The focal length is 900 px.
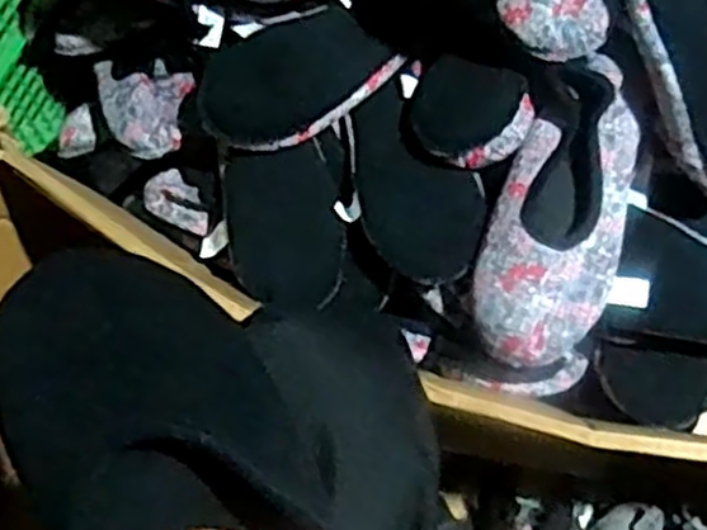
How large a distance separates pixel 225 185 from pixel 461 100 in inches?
8.17

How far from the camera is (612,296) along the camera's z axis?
64.3 cm

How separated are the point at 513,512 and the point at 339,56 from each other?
41.0 centimetres

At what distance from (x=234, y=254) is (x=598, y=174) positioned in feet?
0.944

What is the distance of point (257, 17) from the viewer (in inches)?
29.80

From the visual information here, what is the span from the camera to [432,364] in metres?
0.680

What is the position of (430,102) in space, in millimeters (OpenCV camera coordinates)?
(62, -130, 713)

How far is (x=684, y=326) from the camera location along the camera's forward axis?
2.214 feet

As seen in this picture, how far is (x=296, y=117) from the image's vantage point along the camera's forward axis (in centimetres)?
71.4

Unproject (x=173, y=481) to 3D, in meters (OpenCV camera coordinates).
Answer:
(-0.069, 0.083, 0.353)

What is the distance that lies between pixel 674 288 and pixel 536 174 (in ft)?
0.455

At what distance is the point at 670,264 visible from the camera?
0.681 metres

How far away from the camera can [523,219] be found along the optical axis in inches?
25.99

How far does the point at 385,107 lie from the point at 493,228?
152mm

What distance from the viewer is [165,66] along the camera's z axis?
833 millimetres

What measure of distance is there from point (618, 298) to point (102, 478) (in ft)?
1.368

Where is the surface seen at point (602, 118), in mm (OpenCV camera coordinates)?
(186, -109, 663)

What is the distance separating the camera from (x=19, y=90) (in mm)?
897
